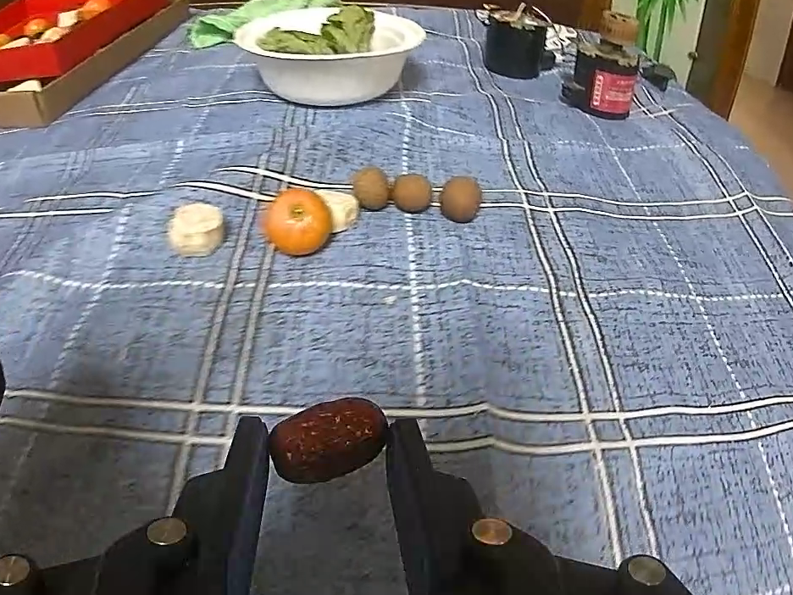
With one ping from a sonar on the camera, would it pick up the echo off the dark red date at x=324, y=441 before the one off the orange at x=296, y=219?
yes
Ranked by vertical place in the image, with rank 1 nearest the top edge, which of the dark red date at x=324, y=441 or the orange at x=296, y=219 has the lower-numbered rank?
the orange
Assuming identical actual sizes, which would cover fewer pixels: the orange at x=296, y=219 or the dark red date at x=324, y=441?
the orange
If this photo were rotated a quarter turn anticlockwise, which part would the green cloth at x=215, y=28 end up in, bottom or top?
bottom
